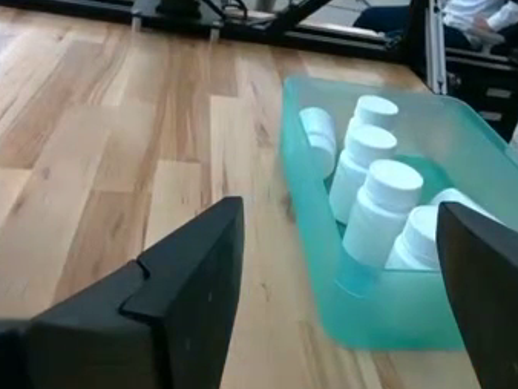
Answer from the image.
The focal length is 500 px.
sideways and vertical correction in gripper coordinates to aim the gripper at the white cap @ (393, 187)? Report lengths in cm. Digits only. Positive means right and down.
4.6, 7.9

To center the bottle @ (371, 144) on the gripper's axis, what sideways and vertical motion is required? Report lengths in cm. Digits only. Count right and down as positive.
3.9, 6.9

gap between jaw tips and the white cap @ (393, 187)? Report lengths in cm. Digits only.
21.0

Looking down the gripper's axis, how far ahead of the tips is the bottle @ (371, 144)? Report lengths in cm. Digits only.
23.9

